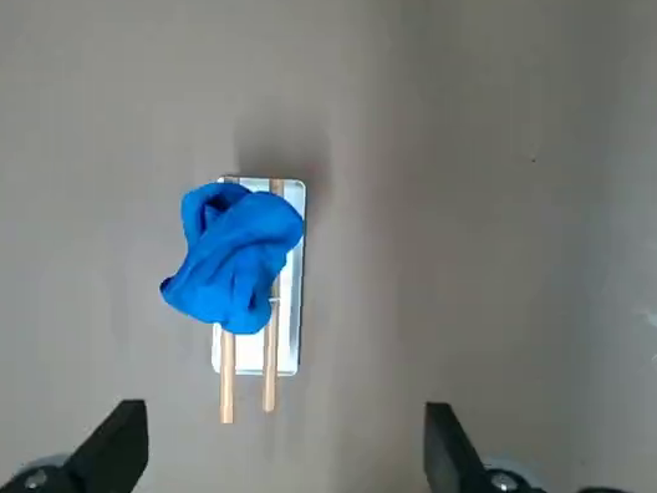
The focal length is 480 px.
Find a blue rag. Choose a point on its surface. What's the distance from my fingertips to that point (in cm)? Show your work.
Where the fingertips would meet: at (288, 410), depth ≈ 15.6 cm
Blue rag: at (242, 233), depth ≈ 41.5 cm
Forward = object depth - fingertip depth = 41.5 - 15.6 = 25.9 cm
Right of the fingertips ≈ -5.4 cm
Down from the fingertips ≈ -6.8 cm
Total distance = √(forward² + right² + down²) = √(25.9² + (-5.4)² + (-6.8)²) = 27.3 cm
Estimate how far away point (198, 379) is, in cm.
60.7
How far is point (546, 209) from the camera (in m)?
0.581
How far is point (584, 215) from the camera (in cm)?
58.2
